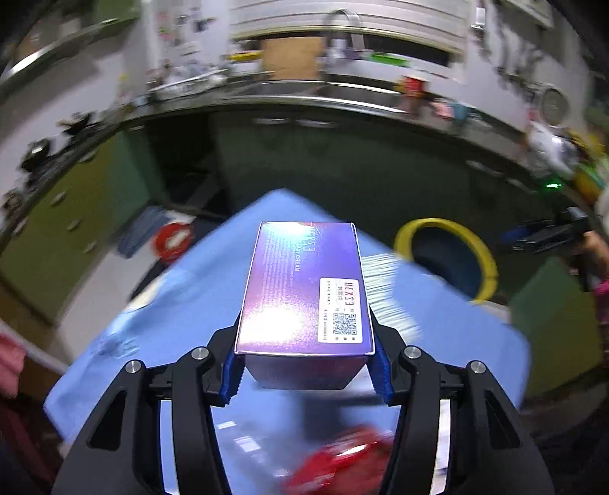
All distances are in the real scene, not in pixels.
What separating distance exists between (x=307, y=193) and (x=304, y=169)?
0.12 metres

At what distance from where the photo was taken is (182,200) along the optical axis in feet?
4.62

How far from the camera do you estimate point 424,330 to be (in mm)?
279

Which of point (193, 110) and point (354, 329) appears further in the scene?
point (193, 110)

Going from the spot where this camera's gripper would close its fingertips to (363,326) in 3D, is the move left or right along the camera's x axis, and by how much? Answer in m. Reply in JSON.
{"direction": "right", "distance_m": 0.024}

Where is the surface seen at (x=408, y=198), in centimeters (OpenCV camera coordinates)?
(40.5, -20.2, 81.8)

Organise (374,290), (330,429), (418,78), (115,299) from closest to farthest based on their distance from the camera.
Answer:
(330,429) < (374,290) < (418,78) < (115,299)

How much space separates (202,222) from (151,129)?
70.9 cm

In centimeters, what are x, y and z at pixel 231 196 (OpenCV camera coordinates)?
(-37.9, -29.7, 120.4)

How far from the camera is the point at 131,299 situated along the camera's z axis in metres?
1.10

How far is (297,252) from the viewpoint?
4.52 inches

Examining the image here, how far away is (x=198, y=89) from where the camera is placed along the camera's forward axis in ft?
3.32

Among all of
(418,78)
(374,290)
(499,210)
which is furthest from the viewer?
(418,78)

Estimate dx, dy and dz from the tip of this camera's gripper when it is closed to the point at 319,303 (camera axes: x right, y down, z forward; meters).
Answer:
(0.008, -0.013, -0.036)

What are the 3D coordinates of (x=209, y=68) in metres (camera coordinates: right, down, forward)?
(-0.602, -1.181, 1.084)

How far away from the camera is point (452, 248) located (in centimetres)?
49.1

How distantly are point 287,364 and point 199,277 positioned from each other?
0.28 m

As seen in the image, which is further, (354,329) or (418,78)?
(418,78)

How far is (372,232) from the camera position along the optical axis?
3.356 feet

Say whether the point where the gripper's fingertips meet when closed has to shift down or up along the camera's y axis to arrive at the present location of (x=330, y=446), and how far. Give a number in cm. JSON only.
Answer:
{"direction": "down", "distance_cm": 17.3}

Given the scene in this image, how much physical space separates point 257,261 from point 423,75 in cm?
135.0

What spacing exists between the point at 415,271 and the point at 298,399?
25.6 cm

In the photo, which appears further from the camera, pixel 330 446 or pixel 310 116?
pixel 310 116

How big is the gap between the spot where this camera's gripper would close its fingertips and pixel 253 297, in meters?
0.04

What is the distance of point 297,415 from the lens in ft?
0.72

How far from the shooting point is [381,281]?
33.3cm

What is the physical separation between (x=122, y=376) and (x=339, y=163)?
0.89 metres
